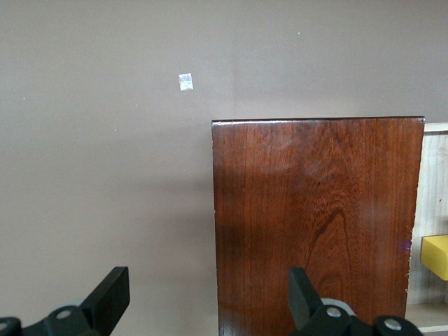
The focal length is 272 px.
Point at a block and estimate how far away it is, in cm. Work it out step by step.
Location: (436, 256)
Edge pixels: (434, 235), (434, 274)
Size in pixels = 274 - 235 = 39 px
Actual size ≈ 6.0 cm
Depth = focal length × actual size / size in pixels = 272 × 6.0 / 39 = 41.8 cm
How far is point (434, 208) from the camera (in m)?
0.437
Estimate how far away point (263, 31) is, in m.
0.494
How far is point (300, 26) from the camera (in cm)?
49.3
